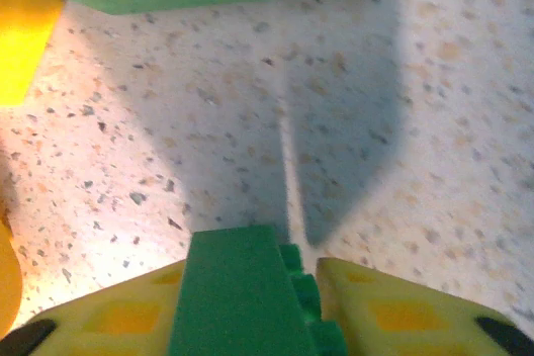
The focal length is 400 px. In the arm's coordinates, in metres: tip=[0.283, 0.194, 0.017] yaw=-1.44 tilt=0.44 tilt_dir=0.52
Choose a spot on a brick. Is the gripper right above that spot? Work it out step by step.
Brick: at (240, 299)
Where the gripper would land: (267, 266)
Offset right in the image ≈ 0.002 m
Offset up in the image ≈ 0.009 m, ignoring height (the point only appears below the landing spot because of the viewpoint)
Image right, in the arm's axes = (cos(yaw), sin(yaw)) = (cos(-1.44), sin(-1.44)) = (0.130, -0.991)
Image up, in the arm's axes = (-sin(yaw), cos(yaw)) = (0.991, 0.130)
Move = offset right · image right + offset up · image up = 0.002 · (0.130, -0.991) + 0.009 · (0.991, 0.130) = (0.009, -0.001) m
Target = tip + move = (0.283, 0.194) + (0.009, -0.001) = (0.292, 0.193) m
Distance to move = √(0.009² + (-0.001)²) = 0.009 m
Lined up (within 0.02 m)? 0.009 < 0.02, so yes
